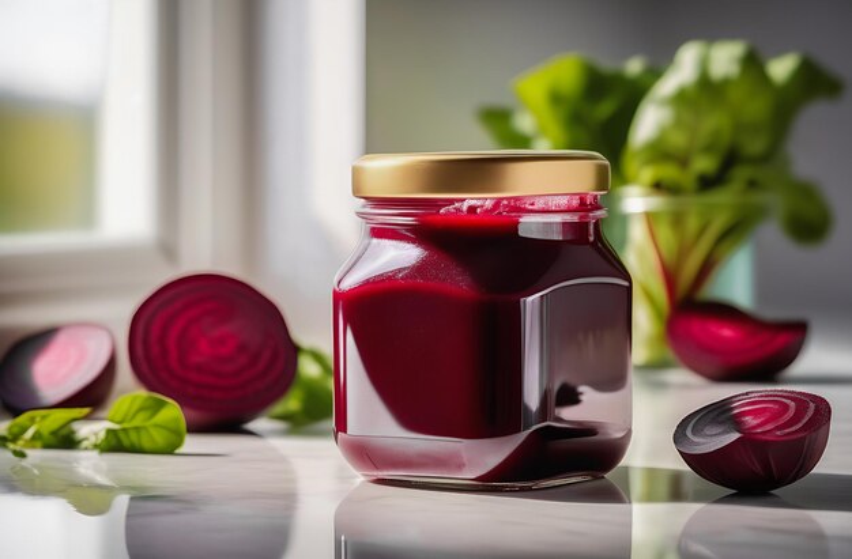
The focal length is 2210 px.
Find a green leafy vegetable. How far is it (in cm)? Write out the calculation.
Location: (681, 158)
Edges: (482, 112), (830, 215)
Size in the image = √((830 − 482)² + (215 − 112)²) = 363 px
Real size ≈ 15.5 cm
Distance = focal length × real size ÷ size in the image = 2210 × 15.5 ÷ 363 = 94.4 cm
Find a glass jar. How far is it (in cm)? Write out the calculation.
Location: (483, 323)
Edges: (481, 154), (483, 486)
Size in the image = √((483 − 481)² + (486 − 154)²) = 332 px
Real size ≈ 9.1 cm
Distance = focal length × real size ÷ size in the image = 2210 × 9.1 ÷ 332 = 60.6 cm
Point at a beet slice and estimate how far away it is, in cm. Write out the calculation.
Location: (213, 350)
Edges: (136, 310), (287, 388)
Size in the image = √((287 − 136)² + (388 − 310)²) = 170 px
Real size ≈ 5.6 cm
Distance = focal length × real size ÷ size in the image = 2210 × 5.6 ÷ 170 = 72.8 cm
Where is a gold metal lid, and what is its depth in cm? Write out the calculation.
Location: (481, 174)
Edges: (353, 177), (609, 172)
Size in the image = √((609 − 353)² + (177 − 172)²) = 256 px
Real size ≈ 7.0 cm
Distance = focal length × real size ÷ size in the image = 2210 × 7.0 ÷ 256 = 60.4 cm
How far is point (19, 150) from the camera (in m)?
0.863
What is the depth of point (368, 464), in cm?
62.3
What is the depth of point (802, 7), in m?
1.211
